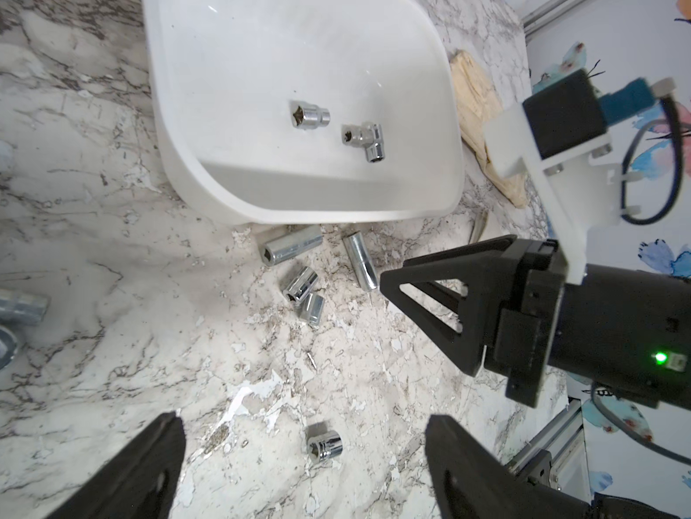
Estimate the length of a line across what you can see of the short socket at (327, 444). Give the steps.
Actual size ≈ 2.5 cm
Opposite edges: (309, 451), (342, 440)
Size in pixels = √((342 − 309)² + (451 − 440)²) = 35 px
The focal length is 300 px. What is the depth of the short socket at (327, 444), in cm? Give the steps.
Distance = focal length × actual size ÷ size in pixels = 300 × 2.5 ÷ 35 = 21.4 cm
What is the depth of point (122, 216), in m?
0.164
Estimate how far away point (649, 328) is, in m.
0.121
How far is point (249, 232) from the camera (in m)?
0.209
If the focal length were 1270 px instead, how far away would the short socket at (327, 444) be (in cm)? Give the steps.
Distance = focal length × actual size ÷ size in pixels = 1270 × 2.5 ÷ 35 = 90.7 cm
